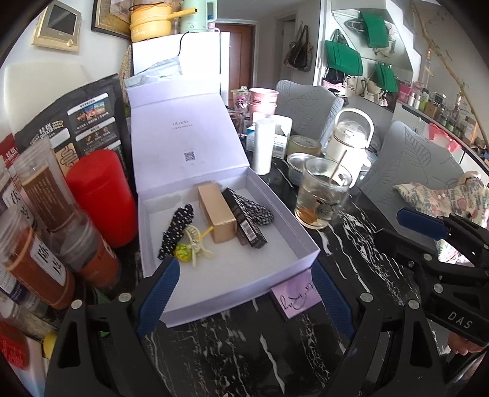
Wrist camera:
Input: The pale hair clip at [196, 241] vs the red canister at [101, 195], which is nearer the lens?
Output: the red canister
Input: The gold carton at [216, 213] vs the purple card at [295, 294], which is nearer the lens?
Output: the purple card
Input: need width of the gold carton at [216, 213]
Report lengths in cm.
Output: approx. 4 centimeters
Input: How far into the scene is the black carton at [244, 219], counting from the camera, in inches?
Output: approx. 11 inches
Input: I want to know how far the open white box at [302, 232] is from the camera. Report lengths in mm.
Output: approx. 257 millimeters
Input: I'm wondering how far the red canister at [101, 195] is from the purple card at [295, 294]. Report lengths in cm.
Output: approx. 30 centimeters
